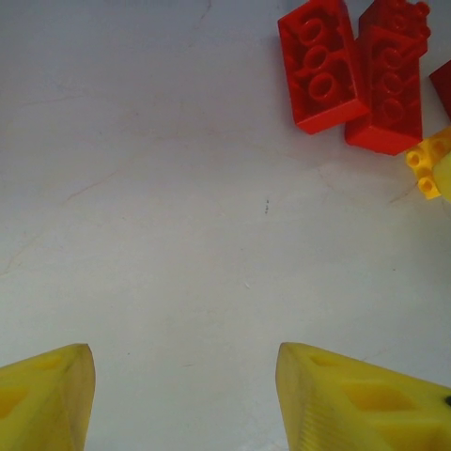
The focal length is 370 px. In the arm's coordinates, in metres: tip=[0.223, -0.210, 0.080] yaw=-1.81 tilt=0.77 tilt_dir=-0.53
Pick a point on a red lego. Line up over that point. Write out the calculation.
Red lego: at (325, 84)
Spot straight below the gripper: (144, 350)
Offset right in the image ≈ 0.085 m
Offset up in the image ≈ 0.125 m
Image right, in the arm's axes = (cos(yaw), sin(yaw)) = (cos(-1.81), sin(-1.81)) = (-0.237, -0.972)
Image up, in the arm's axes = (-sin(yaw), cos(yaw)) = (0.972, -0.237)
Move = offset right · image right + offset up · image up = 0.085 · (-0.237, -0.972) + 0.125 · (0.972, -0.237) = (0.101, -0.112) m
New position = tip + move = (0.223, -0.210) + (0.101, -0.112) = (0.324, -0.322) m
Length of the move = √(0.101² + (-0.112)²) = 0.151 m
Lined up already (within 0.02 m)? 0.151 ≥ 0.02, so no
